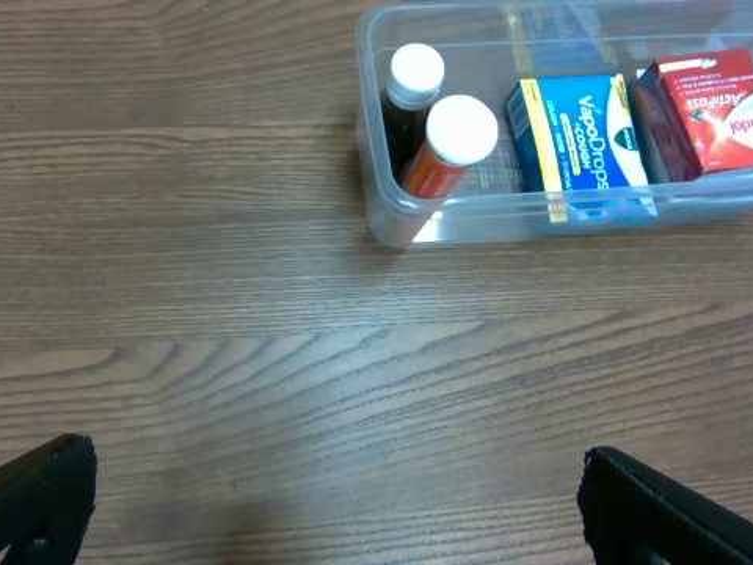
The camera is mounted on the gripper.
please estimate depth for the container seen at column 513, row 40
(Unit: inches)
Close to 13.1 inches.
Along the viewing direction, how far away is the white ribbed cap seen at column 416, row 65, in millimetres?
272 millimetres or so.
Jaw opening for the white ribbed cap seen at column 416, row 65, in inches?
roughly 1.1 inches
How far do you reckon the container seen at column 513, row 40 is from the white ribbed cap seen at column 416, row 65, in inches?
About 4.1 inches apart.
